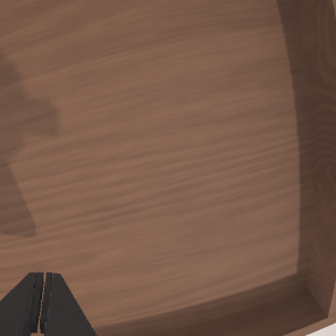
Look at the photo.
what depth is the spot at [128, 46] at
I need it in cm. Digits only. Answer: 10.4
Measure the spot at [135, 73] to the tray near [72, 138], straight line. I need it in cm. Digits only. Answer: 3.0
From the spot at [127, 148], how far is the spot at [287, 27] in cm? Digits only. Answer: 7.2
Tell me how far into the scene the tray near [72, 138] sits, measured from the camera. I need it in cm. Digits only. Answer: 11.0
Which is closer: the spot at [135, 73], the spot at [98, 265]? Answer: spot at [135, 73]
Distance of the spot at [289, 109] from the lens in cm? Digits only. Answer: 12.3
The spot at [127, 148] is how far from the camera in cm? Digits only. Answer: 11.5
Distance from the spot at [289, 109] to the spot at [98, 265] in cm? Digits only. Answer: 9.5
